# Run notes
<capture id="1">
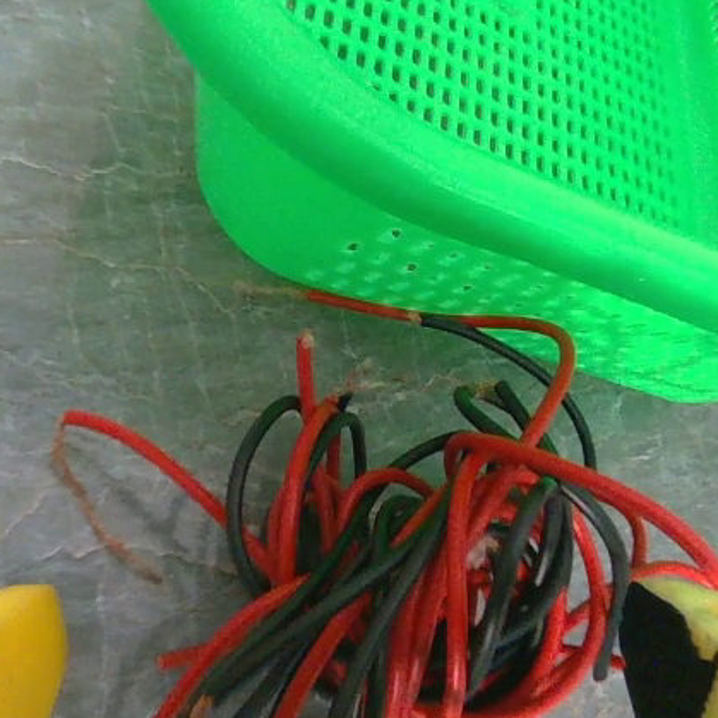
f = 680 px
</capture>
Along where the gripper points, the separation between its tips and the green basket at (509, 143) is 18 cm.
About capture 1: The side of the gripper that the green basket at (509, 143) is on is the right.
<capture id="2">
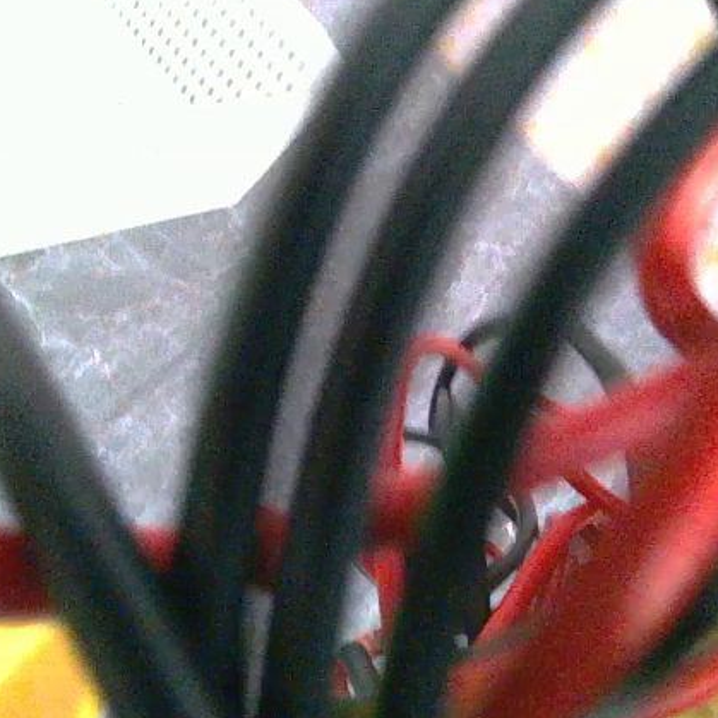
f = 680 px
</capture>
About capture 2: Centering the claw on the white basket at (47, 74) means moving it 19 cm left and 5 cm up.
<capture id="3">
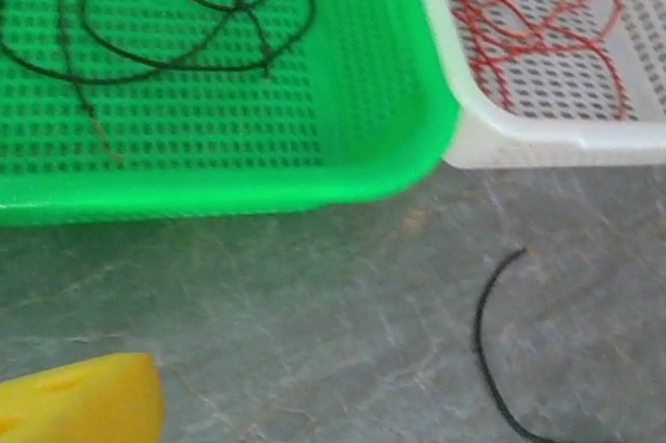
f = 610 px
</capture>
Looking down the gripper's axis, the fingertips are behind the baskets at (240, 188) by 13 cm.
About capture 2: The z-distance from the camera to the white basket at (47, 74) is 42 cm.
